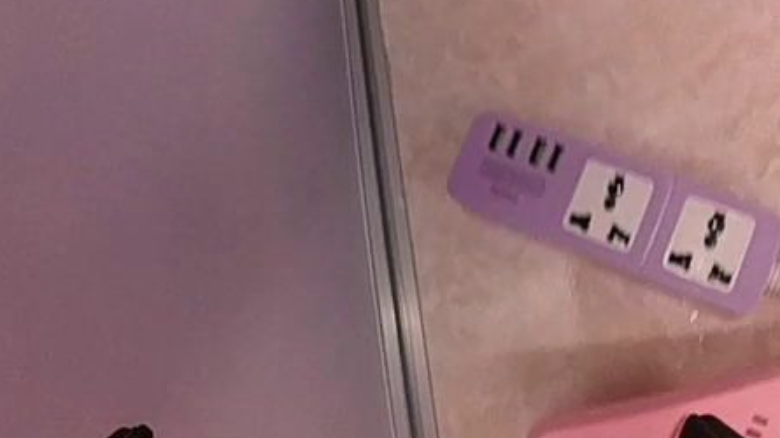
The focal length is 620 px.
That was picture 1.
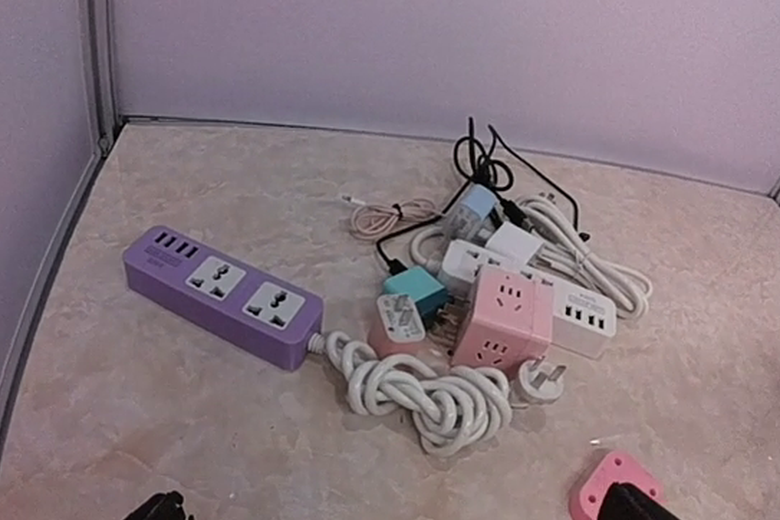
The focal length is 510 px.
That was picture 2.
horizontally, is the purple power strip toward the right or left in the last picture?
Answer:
left
